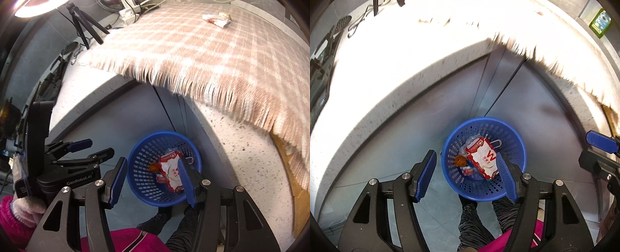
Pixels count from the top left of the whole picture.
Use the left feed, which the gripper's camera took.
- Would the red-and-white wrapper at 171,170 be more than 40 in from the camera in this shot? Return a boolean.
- False
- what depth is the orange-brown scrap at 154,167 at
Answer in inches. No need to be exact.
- 20 in
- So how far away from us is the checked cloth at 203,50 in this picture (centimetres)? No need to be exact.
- 14 cm
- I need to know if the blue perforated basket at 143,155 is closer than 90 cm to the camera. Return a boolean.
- True
